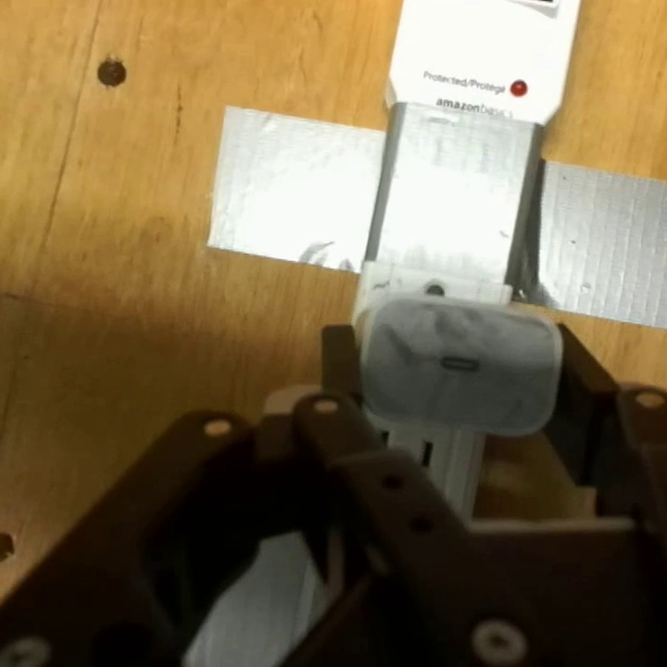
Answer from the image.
| the charger_width | 2.9 centimetres |
| the charger depth | 15.3 centimetres |
| max dimension of the charger | 4.5 centimetres |
| camera depth of the adapter | 19.8 centimetres |
